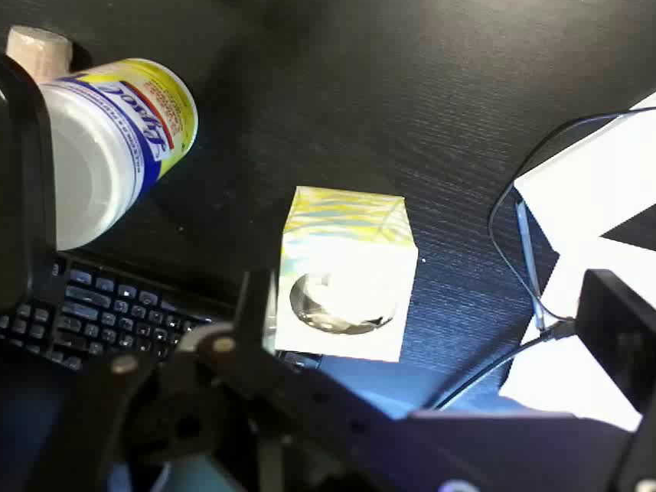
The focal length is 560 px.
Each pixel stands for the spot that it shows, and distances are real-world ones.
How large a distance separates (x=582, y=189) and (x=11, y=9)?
573mm

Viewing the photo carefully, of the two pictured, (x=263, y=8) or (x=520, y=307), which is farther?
(x=520, y=307)

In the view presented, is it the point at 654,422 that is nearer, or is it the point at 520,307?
the point at 654,422

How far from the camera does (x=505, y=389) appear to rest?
2.218 feet

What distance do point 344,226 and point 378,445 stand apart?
402 mm

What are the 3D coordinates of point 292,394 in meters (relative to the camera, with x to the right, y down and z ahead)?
(-0.006, 0.024, 0.092)

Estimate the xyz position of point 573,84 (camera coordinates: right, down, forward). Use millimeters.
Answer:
(231, -153, 528)

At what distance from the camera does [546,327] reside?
2.081ft

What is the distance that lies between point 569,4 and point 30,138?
0.454 m

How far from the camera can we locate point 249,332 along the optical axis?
124mm

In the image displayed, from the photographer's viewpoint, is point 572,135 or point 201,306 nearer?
point 572,135

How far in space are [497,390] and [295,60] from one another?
0.446 metres

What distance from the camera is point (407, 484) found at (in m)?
0.071

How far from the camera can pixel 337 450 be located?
0.264 ft

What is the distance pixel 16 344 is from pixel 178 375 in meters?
0.590

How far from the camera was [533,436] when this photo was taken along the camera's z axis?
92mm

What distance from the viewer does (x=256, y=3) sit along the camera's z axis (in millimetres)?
506

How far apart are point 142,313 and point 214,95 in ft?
0.804

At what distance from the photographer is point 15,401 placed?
0.523 metres

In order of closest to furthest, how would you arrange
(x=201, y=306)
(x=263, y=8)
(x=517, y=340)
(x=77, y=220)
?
1. (x=77, y=220)
2. (x=263, y=8)
3. (x=201, y=306)
4. (x=517, y=340)

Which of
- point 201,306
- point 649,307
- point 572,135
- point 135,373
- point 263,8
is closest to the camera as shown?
point 135,373

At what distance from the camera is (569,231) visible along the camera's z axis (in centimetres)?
58.5

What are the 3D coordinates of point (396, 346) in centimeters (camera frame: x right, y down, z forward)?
(6.1, 8.8, 49.8)
